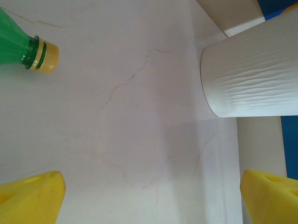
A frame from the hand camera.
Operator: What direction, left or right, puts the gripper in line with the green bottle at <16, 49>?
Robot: left
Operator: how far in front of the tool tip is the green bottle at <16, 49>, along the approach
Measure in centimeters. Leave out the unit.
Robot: 8.5
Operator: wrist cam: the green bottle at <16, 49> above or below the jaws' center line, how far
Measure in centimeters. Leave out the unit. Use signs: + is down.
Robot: -5.4
